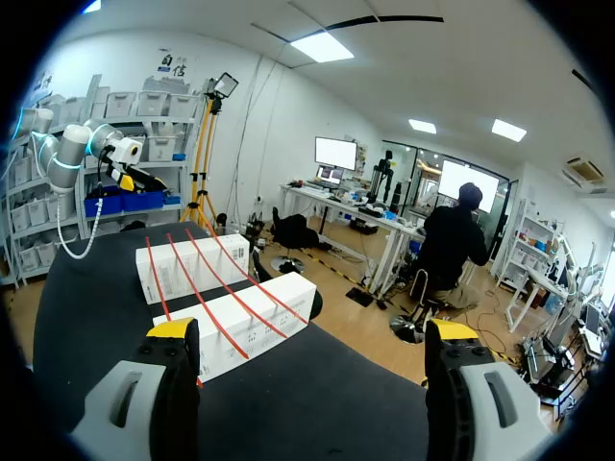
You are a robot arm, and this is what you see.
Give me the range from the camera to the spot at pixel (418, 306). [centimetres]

137.1 centimetres

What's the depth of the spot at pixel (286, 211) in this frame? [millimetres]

3059 millimetres

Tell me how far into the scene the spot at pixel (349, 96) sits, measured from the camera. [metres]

3.294 metres

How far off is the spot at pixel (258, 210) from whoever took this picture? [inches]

122.9 inches

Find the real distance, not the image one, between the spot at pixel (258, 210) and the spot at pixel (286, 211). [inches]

18.2 inches

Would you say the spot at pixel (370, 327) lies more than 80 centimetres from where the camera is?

Yes

